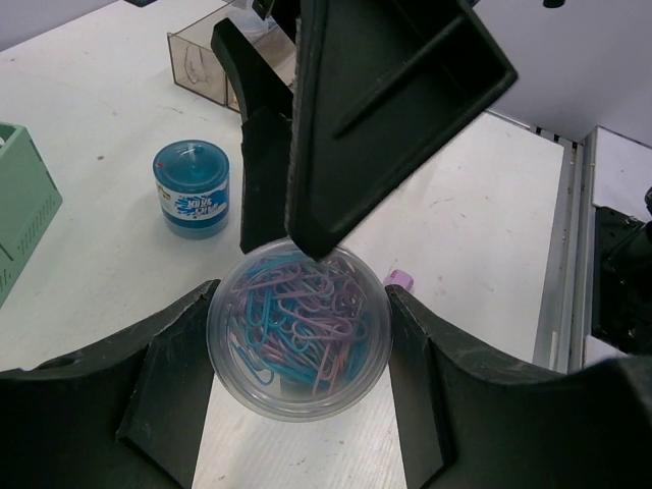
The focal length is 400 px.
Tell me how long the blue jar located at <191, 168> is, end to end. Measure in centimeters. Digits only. 8.8
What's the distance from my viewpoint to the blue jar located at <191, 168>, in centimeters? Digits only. 34.3
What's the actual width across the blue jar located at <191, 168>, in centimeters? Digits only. 5.8
